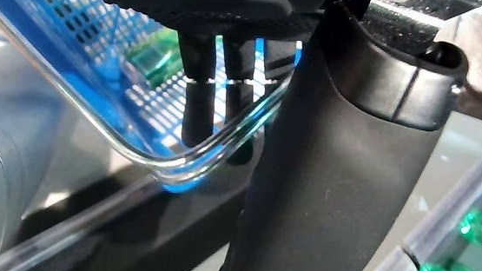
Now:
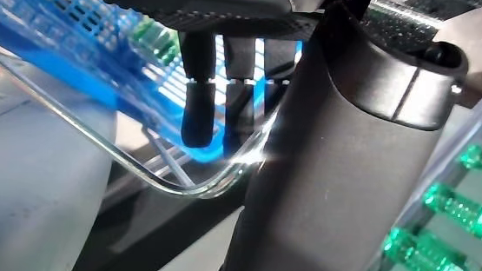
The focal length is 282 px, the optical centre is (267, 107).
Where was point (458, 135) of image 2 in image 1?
out of view
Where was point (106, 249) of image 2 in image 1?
out of view
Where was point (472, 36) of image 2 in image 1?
out of view
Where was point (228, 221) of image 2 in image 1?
hidden
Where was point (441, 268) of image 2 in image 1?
out of view
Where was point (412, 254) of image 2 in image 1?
out of view
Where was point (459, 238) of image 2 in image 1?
out of view
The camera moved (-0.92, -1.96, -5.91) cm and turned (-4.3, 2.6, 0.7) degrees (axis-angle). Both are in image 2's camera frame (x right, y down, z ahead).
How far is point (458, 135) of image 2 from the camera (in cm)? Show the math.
Match in image 1: out of view, so can't triangulate
Depth by eye ≈ 63.6 cm
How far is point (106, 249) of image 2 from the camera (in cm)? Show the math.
Match in image 1: out of view, so can't triangulate
Depth by eye ≈ 61.4 cm
